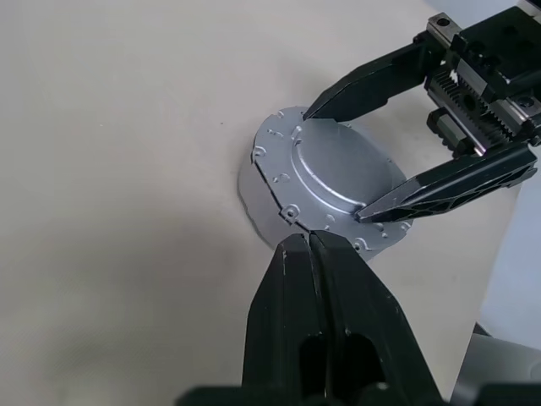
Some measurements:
1. dist the motor housing at pixel [254, 206] to the point at [359, 100]? Tell me briefly.
Best guess: 8.3 cm.
2. dist the point at [476, 127] to the point at [383, 156]? Tell me briefly.
Best guess: 4.6 cm.
3. dist the point at [470, 170] to the point at [368, 230]? Tell me briefly.
Best guess: 4.8 cm.
4. dist the point at [244, 160] to the point at [328, 312]? Tell me briefly.
Best guess: 12.4 cm.
5. Checking: how far is the point at [368, 230] from my camera right now? Tell me briefly.
15.4 cm, roughly.
6. From this vantage point, how far off is the motor housing at pixel [254, 206]? Tell me briefly.
16.2 cm.
